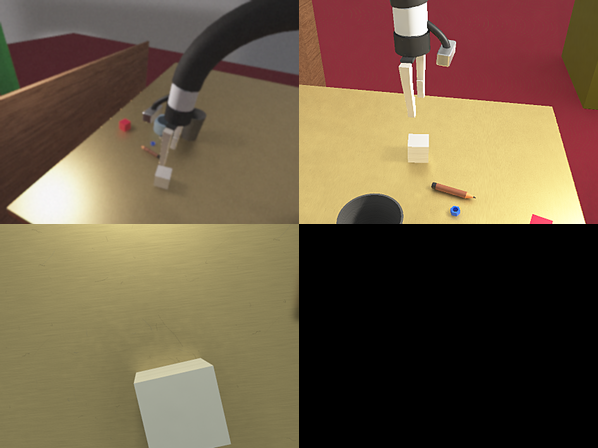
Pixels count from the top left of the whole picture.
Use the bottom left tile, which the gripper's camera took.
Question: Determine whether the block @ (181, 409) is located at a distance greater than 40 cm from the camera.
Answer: No

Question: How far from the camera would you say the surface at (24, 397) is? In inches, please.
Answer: 9.0 in

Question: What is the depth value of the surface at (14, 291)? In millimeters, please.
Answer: 227 mm

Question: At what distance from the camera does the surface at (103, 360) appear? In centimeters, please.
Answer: 22.9 cm

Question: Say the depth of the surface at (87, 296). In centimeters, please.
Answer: 22.8 cm

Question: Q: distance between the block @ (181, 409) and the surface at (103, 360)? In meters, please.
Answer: 0.068 m

